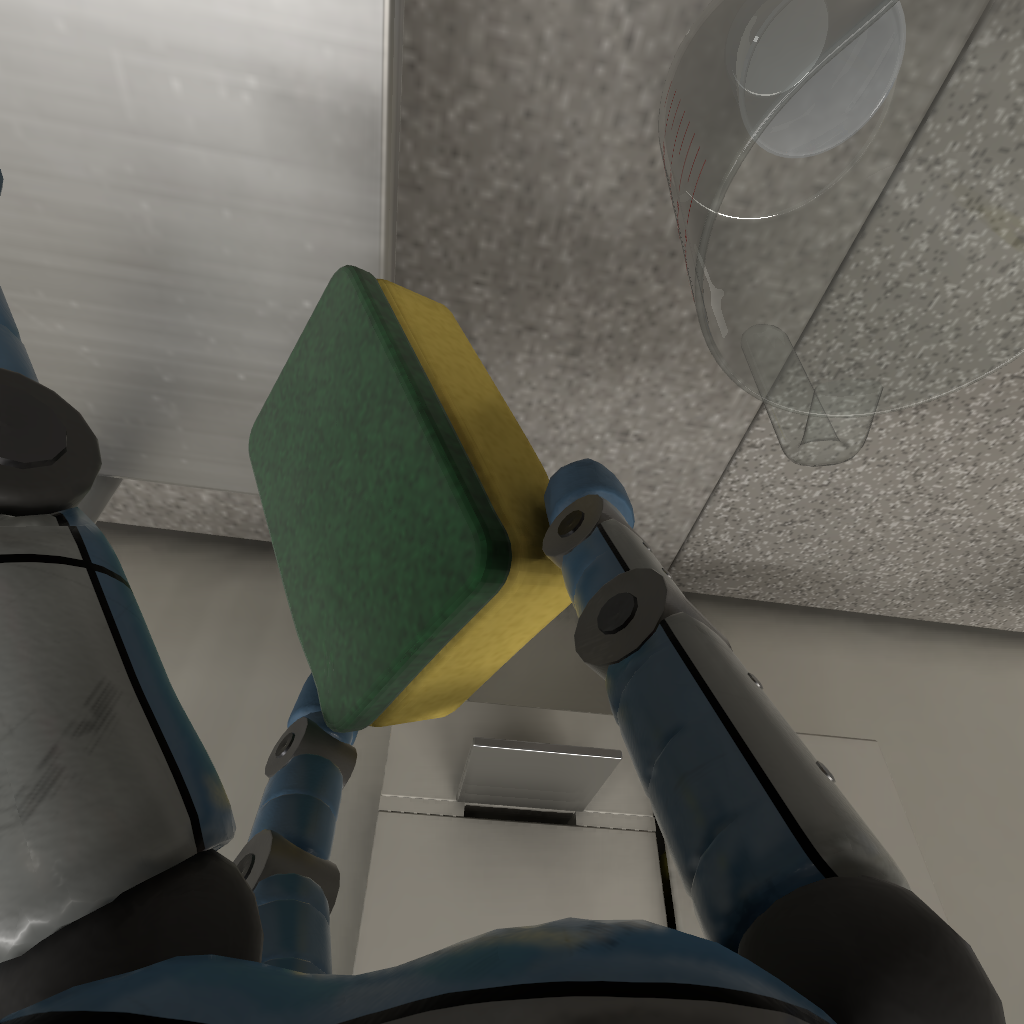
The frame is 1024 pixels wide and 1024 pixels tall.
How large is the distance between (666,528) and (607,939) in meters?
0.456

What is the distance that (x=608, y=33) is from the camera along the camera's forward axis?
25.7 centimetres

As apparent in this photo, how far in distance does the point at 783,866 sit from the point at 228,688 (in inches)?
17.53

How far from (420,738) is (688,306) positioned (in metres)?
0.267

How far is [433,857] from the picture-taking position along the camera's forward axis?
0.878 ft

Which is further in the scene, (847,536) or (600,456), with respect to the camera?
(847,536)

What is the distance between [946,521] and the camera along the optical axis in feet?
1.519

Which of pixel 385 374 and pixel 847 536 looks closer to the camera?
pixel 385 374

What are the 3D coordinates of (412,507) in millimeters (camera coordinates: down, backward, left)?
(-1, -119, 19)

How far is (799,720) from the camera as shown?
19.00 inches

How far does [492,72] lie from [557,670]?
1.233 feet

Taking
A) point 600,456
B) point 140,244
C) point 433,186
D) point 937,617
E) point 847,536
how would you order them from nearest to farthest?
point 140,244
point 433,186
point 600,456
point 847,536
point 937,617

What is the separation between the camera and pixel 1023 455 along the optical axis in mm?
416

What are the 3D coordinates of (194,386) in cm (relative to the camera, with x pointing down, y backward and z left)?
(-5.2, -26.1, 13.3)

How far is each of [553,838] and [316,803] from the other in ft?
0.641

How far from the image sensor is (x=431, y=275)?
1.093 ft

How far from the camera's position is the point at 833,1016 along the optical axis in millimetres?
37

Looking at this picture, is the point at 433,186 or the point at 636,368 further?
the point at 636,368

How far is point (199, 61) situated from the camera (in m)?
0.179

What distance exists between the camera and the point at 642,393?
38.5cm

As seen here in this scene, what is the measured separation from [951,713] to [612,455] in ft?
1.201

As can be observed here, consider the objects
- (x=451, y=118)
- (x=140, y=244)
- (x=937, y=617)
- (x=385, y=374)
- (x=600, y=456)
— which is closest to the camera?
(x=385, y=374)

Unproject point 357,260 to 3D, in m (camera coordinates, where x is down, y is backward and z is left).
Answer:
(-0.089, -0.221, 0.055)
